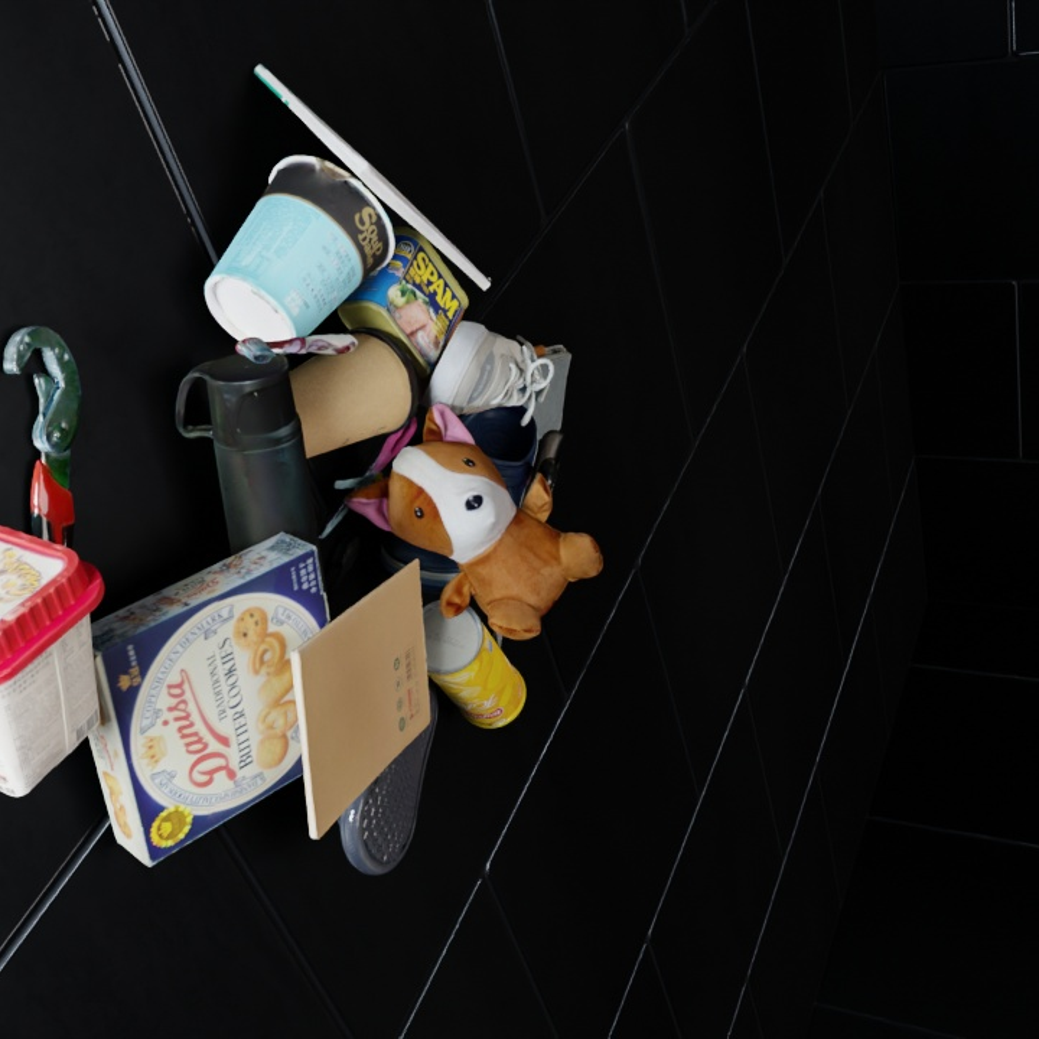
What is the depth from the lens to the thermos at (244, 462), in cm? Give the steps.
Opposite edges: (222, 356), (266, 539)
Actual size across the view ≈ 14.1 cm
Apparent size = √((266 − 222)² + (539 − 356)²) = 188 px
Focal length ≈ 1320 px
Distance = focal length × actual size / apparent size = 1320 × 14.1 / 188 = 99.0 cm
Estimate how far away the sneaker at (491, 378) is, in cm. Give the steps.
Opposite edges: (440, 355), (544, 397)
Actual size across the view ≈ 10.2 cm
Apparent size = √((544 − 440)² + (397 − 355)²) = 112 px
Distance = focal length × actual size / apparent size = 1320 × 10.2 / 112 = 120.2 cm
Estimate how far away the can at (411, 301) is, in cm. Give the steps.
Opposite edges: (414, 230), (350, 331)
Actual size across the view ≈ 10.0 cm
Apparent size = √((414 − 350)² + (331 − 230)²) = 120 px
Distance = focal length × actual size / apparent size = 1320 × 10.0 / 120 = 110.0 cm
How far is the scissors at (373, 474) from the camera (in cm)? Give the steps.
Opposite edges: (415, 417), (319, 537)
Actual size across the view ≈ 13.2 cm
Apparent size = √((415 − 319)² + (537 − 417)²) = 154 px
Distance = focal length × actual size / apparent size = 1320 × 13.2 / 154 = 113.1 cm
